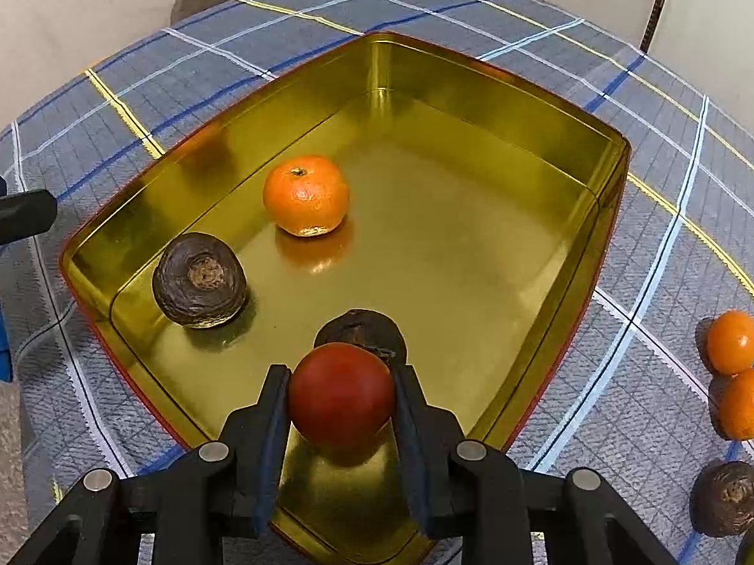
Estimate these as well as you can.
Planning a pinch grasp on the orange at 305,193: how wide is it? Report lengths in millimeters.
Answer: approximately 40 millimeters
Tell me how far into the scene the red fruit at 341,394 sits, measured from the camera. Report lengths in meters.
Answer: approximately 0.101 meters
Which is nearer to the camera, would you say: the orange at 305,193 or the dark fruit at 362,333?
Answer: the dark fruit
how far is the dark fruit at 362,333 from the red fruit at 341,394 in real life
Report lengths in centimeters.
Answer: approximately 3.9 centimeters
